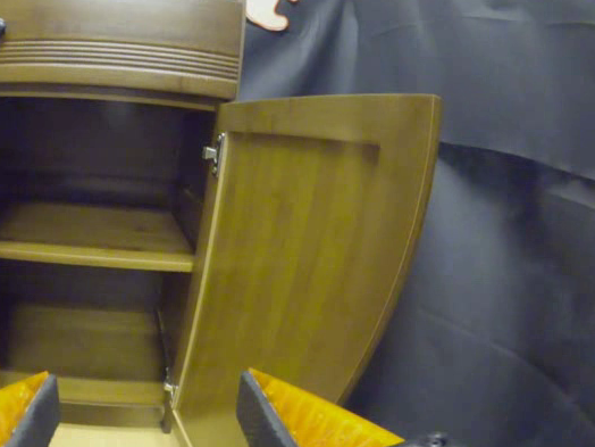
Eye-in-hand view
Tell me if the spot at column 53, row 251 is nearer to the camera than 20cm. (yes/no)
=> no
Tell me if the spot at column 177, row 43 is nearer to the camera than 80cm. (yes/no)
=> yes
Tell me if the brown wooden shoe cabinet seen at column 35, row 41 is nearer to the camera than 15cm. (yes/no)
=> no
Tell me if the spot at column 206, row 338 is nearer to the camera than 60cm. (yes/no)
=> yes
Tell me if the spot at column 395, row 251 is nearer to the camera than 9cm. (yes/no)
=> no
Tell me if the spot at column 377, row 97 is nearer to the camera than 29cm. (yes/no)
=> yes
